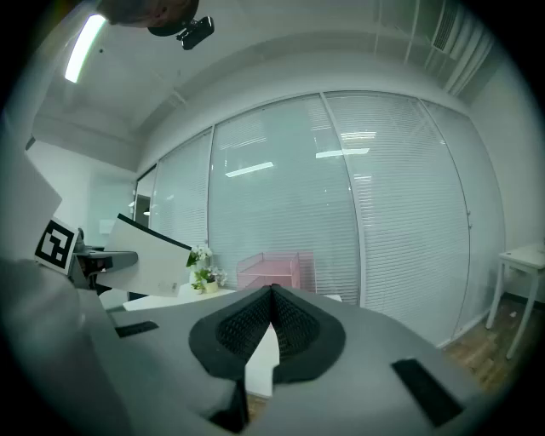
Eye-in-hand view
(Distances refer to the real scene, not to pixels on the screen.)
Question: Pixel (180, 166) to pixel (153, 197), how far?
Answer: 69.1 centimeters

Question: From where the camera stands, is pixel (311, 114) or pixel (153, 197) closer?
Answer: pixel (311, 114)

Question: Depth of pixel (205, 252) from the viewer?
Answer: 87.2 centimeters

